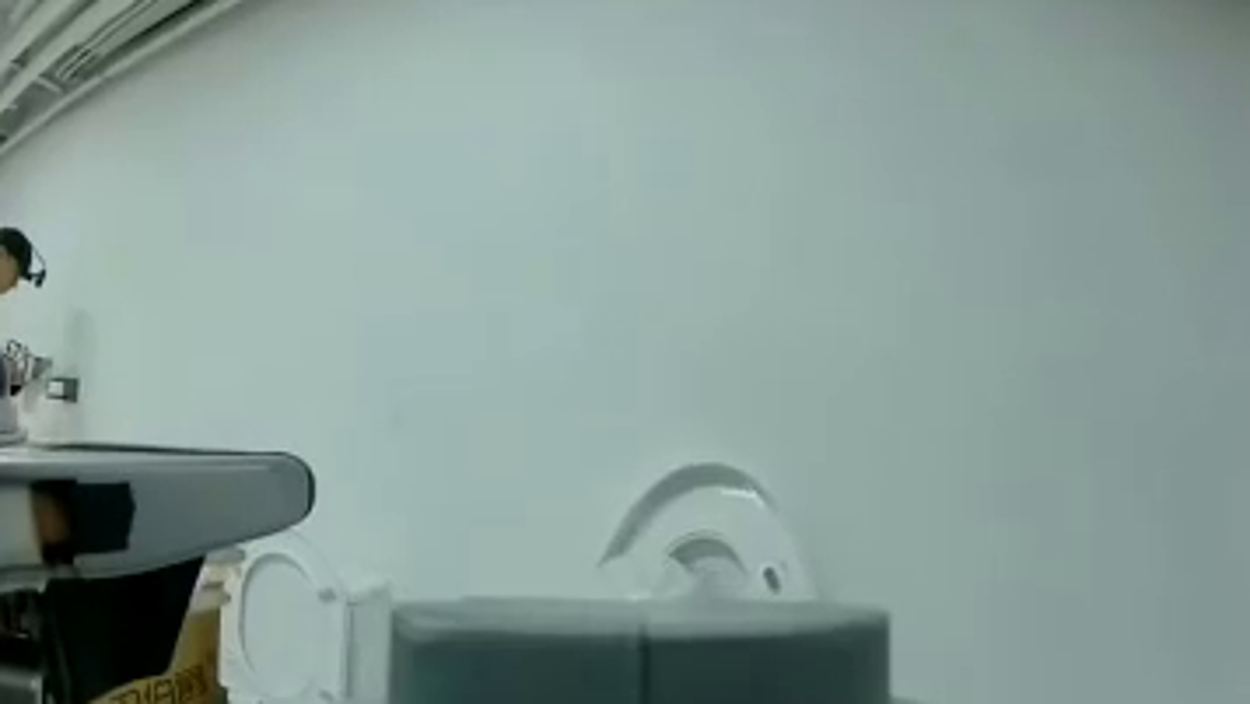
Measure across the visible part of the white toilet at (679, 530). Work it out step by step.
Real span ~ 29.2 cm
Edges: (617, 530), (789, 530)
Apparent span = 789 - 617 = 172 px
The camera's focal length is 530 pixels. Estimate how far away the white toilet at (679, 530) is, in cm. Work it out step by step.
Distance = focal length * real span / apparent span = 530 * 29.2 / 172 = 90.0 cm
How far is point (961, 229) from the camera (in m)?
0.897
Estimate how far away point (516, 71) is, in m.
1.078
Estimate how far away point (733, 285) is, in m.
0.972
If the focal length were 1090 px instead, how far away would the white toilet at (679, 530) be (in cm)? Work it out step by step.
Distance = focal length * real span / apparent span = 1090 * 29.2 / 172 = 185.0 cm
